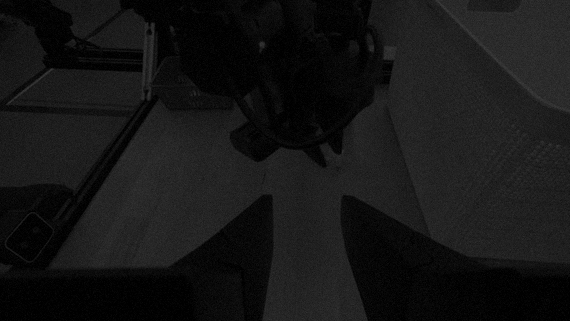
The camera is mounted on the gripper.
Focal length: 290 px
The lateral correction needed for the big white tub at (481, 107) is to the right.
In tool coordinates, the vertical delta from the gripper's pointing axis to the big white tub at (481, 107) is 1.2cm up.
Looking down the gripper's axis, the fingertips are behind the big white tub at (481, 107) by 14.8cm.
